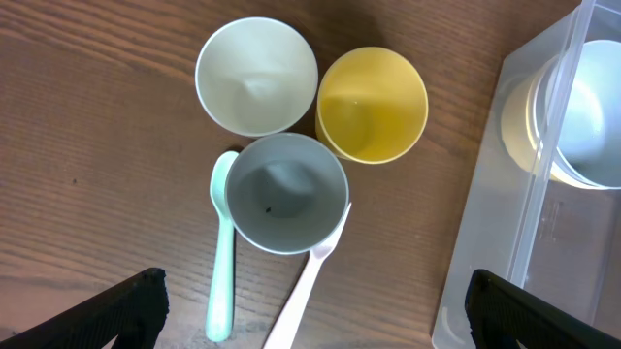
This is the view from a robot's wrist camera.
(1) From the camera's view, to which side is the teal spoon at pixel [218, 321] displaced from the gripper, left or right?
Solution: left
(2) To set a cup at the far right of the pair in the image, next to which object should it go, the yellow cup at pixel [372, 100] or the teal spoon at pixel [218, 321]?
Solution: the yellow cup
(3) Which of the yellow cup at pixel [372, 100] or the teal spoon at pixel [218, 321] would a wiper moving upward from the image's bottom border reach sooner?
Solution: the teal spoon
